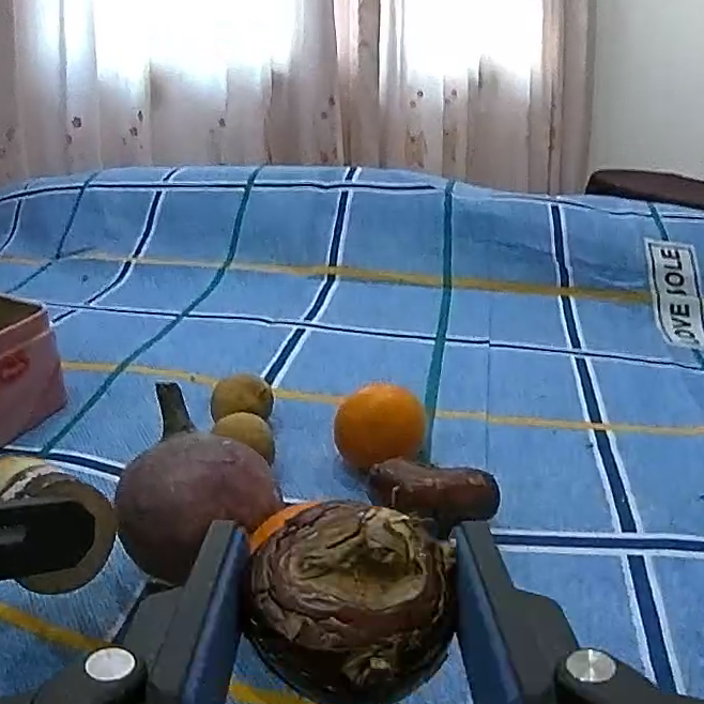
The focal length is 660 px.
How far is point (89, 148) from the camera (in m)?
1.116
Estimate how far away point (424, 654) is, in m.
0.100
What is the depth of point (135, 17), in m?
1.110
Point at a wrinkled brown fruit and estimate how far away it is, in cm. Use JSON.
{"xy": [350, 592], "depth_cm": 10.2}
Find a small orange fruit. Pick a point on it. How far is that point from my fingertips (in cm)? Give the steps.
Where the fingertips would meet: pixel (348, 550), depth ≈ 12.9 cm
Small orange fruit: pixel (380, 423), depth ≈ 24.0 cm
Forward = object depth − fingertip depth = 24.0 − 12.9 = 11.1 cm
Right of the fingertips ≈ 1.3 cm
Down from the fingertips ≈ -1.7 cm
Straight-line distance = √(forward² + right² + down²) = √(11.1² + 1.3² + (-1.7)²) = 11.3 cm
